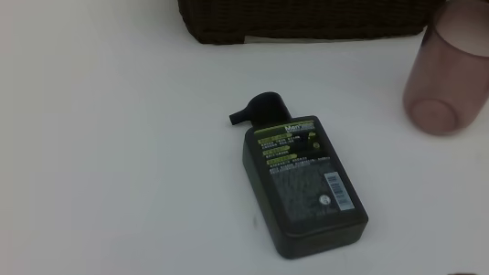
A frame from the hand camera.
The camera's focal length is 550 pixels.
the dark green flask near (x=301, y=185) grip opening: 7 centimetres
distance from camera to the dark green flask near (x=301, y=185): 40 centimetres
